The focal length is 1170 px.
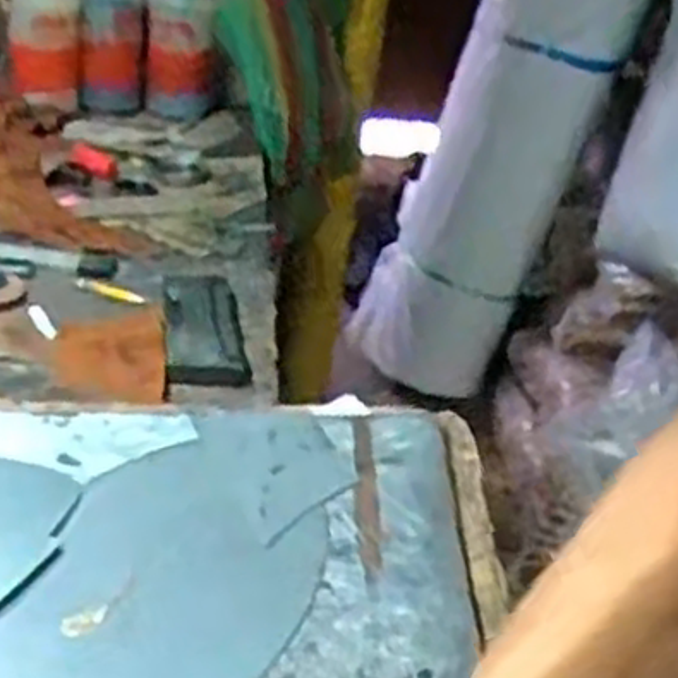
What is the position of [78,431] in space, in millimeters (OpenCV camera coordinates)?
(-152, 54, 677)

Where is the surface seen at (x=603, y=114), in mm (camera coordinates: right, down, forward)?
(528, -450, 2415)

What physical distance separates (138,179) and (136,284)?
274 millimetres

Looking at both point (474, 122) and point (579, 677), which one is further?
point (474, 122)

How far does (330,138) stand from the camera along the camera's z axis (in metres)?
1.496

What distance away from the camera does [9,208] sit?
1037mm

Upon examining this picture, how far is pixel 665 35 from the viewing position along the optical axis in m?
2.298

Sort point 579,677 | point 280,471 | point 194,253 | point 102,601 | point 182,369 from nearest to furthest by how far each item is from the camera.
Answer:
point 579,677 < point 102,601 < point 280,471 < point 182,369 < point 194,253

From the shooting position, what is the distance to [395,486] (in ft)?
2.149

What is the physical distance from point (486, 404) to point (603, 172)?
0.537 metres

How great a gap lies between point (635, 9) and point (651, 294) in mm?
554

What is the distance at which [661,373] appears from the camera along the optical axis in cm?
199.1

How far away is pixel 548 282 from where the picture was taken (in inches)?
100.79

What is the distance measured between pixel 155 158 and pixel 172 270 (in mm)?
281

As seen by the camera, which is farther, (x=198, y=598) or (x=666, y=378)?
(x=666, y=378)

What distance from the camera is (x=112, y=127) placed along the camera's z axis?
1.247m

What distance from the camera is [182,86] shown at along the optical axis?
135.1cm

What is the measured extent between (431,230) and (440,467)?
178.8 cm

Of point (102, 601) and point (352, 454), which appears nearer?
point (102, 601)

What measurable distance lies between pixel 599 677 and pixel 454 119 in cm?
215.7

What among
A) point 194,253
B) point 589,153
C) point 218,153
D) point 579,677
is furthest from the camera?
point 589,153

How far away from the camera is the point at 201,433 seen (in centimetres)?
67.5

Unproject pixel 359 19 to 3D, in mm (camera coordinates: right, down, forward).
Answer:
(24, -387, 1448)
